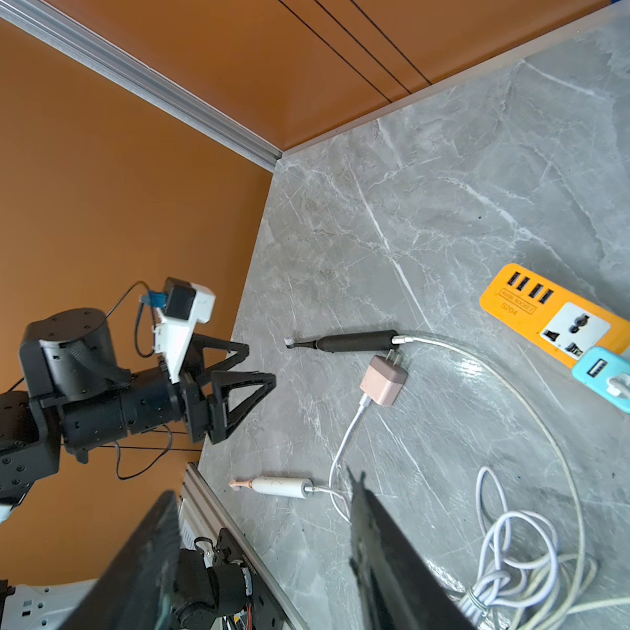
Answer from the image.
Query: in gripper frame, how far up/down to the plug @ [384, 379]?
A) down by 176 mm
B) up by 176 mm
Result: A
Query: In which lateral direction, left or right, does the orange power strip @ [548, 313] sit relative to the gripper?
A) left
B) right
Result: B
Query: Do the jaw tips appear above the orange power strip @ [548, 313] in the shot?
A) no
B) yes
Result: A
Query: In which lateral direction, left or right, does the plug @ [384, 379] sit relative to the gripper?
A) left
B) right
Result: B
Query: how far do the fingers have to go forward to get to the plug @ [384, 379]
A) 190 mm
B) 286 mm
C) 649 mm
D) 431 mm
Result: B
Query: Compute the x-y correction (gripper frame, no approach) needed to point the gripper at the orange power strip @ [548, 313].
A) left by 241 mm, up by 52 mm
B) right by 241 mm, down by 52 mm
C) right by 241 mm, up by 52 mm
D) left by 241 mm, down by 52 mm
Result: B
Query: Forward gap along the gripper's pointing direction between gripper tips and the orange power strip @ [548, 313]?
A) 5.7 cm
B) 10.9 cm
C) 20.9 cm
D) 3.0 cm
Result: C
